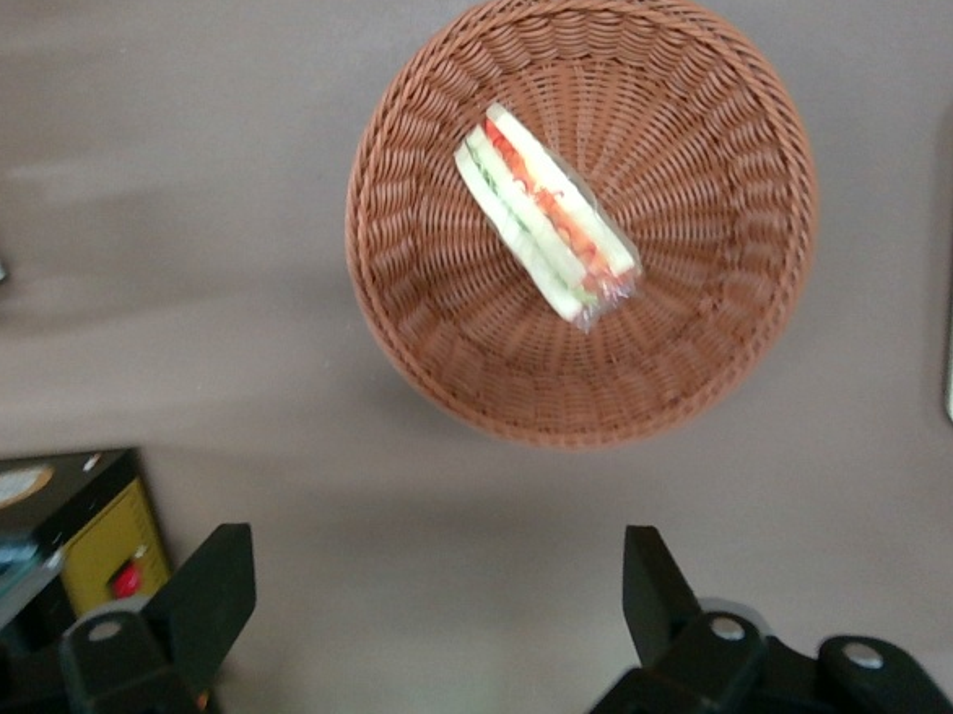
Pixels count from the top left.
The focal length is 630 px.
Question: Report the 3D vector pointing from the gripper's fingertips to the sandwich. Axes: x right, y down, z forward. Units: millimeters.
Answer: (42, -118, 188)

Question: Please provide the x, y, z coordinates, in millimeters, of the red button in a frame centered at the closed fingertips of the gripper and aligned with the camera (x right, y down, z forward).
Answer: (-266, 142, 315)

